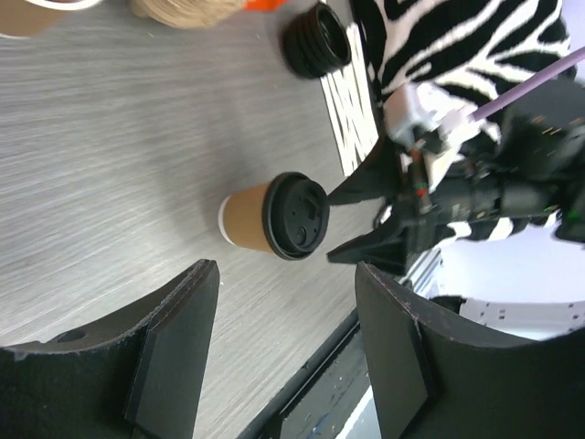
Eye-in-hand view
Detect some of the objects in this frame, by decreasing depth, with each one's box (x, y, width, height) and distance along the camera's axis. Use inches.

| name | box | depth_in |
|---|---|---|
| white paper straw | [350, 25, 28, 118] | 24.4 |
| zebra print cloth | [354, 0, 215, 241] | 22.6 |
| black plastic lid stack | [282, 3, 69, 76] | 18.1 |
| black plastic lid stack | [263, 173, 67, 88] | 13.5 |
| brown paper cup | [218, 173, 111, 88] | 13.1 |

